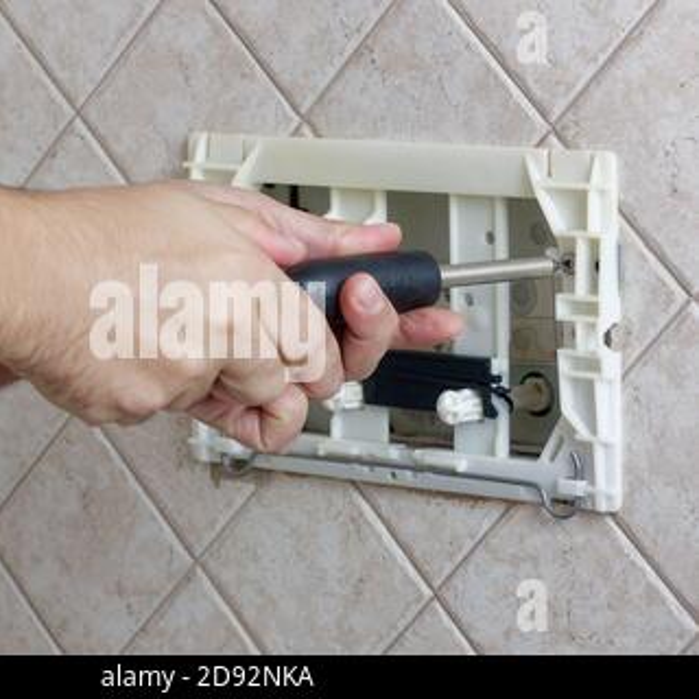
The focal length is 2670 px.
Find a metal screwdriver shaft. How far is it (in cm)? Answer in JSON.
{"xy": [496, 271], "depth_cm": 114.7}
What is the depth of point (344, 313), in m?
1.065
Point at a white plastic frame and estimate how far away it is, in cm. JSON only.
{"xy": [488, 313], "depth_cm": 121.3}
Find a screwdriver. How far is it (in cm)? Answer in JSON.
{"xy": [413, 276], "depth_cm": 108.2}
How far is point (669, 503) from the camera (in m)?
1.177
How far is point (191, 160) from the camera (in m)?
1.316
